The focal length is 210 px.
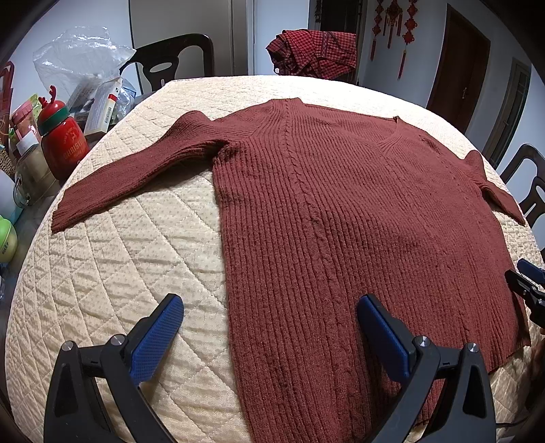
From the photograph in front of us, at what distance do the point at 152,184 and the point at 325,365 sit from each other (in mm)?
193

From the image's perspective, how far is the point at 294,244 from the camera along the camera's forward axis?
0.130 meters

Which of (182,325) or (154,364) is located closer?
(154,364)

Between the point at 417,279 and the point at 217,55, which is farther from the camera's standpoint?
the point at 217,55

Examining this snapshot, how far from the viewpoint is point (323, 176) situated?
0.169m

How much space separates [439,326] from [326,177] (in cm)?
14.5

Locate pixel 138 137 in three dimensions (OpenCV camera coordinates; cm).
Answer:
(-18.2, -13.6, 23.2)

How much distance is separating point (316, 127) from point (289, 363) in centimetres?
23.9

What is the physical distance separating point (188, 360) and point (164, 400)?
29mm

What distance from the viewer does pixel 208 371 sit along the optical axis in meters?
0.088

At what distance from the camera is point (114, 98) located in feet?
0.870

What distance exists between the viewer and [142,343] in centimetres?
6.6

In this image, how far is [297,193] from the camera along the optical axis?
0.500ft

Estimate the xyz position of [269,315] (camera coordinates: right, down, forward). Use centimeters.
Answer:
(0.0, 4.2, 10.5)

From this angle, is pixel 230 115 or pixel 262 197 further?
pixel 230 115

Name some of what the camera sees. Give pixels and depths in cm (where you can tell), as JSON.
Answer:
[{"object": "rust-brown ribbed knit sweater", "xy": [341, 211], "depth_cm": 14.0}, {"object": "worktop", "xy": [136, 266], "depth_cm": 12.1}, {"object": "red reindeer-cap bottle", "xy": [61, 143]}]

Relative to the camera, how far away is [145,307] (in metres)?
0.105

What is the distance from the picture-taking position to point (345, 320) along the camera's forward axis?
4.08 inches
